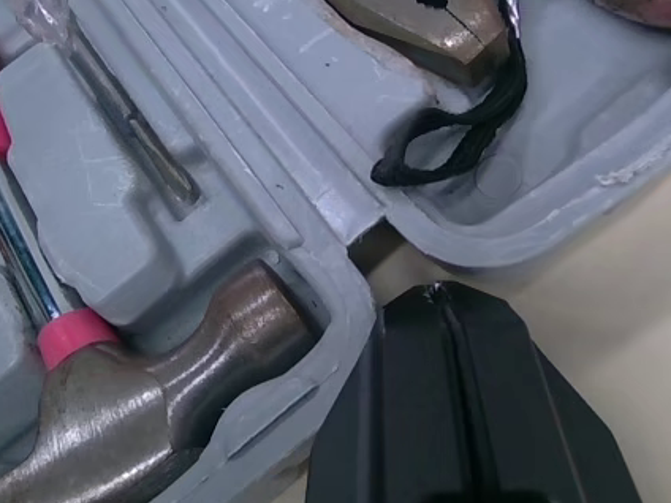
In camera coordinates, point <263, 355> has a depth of 9.6 centimetres.
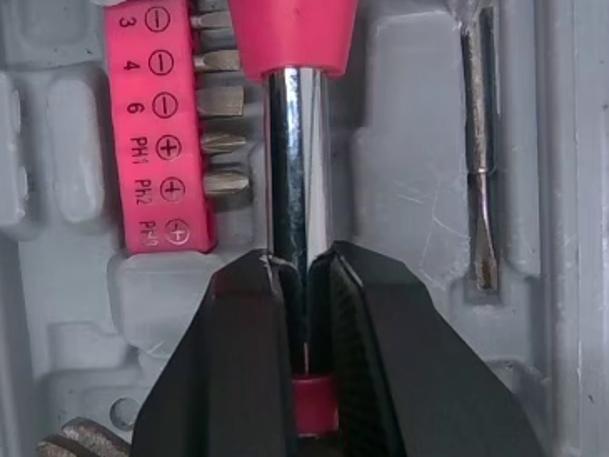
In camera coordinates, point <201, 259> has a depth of 12.0 centimetres.
